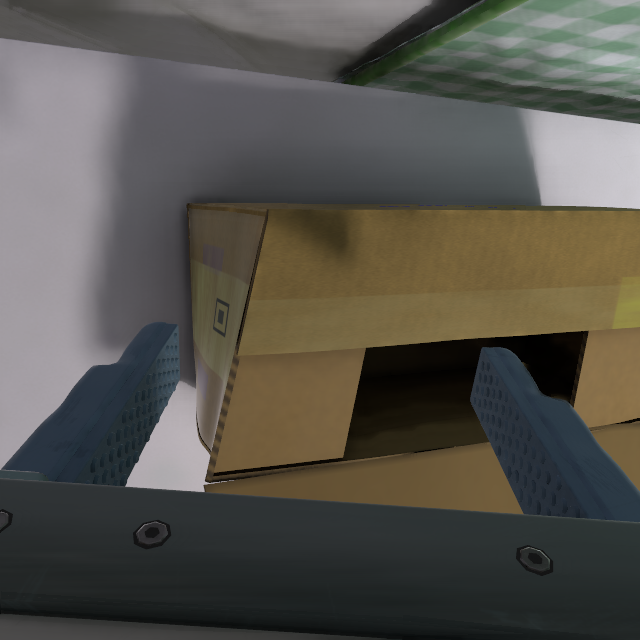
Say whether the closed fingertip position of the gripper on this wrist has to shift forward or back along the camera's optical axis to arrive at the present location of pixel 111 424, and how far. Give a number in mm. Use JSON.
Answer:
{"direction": "back", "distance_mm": 54}

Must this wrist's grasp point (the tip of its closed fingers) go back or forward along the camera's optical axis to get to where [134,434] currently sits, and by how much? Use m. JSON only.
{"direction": "back", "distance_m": 0.041}

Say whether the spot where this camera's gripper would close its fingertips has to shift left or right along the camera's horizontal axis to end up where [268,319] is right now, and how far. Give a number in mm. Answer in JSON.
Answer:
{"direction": "left", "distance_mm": 23}

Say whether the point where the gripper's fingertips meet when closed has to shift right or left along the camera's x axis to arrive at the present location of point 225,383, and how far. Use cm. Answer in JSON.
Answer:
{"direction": "left", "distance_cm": 4.2}

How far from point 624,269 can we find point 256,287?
18.7 cm

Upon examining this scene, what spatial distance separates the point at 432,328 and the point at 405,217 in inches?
1.99

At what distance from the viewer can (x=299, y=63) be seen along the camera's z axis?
0.406 m

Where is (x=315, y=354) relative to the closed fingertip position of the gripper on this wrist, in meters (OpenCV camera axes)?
(-0.005, 0.001, 0.057)

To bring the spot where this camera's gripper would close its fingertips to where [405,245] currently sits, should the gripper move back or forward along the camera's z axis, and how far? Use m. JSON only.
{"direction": "forward", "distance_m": 0.053}

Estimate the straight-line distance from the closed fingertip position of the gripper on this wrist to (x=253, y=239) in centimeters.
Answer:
7.0

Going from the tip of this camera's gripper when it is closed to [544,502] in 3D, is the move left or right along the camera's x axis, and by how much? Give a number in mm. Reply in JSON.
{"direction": "right", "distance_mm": 46}

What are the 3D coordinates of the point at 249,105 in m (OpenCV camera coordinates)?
(-0.041, -0.124, 0.297)

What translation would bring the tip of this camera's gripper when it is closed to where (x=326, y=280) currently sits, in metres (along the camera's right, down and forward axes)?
(0.000, -0.030, 0.044)

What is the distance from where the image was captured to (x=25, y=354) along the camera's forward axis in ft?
0.958

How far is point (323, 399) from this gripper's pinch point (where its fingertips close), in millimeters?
67

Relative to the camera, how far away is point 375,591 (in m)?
0.062

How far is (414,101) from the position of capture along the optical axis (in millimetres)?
327

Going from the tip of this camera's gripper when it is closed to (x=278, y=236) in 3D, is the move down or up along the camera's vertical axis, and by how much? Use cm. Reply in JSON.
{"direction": "up", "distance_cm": 4.6}

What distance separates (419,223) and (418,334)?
0.048m

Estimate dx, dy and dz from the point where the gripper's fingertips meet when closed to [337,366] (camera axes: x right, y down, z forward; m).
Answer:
(0.005, 0.007, 0.062)
